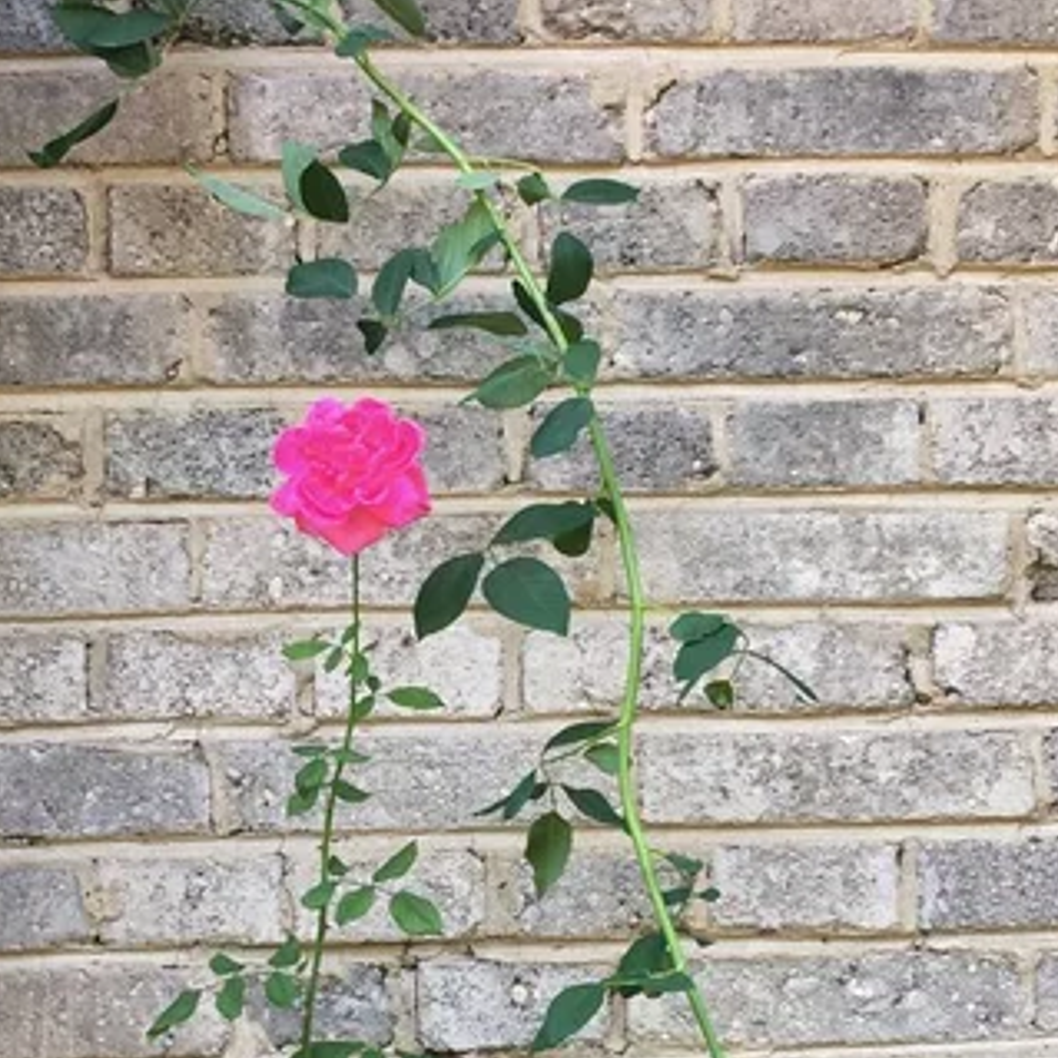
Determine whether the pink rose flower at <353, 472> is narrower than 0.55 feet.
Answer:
Yes
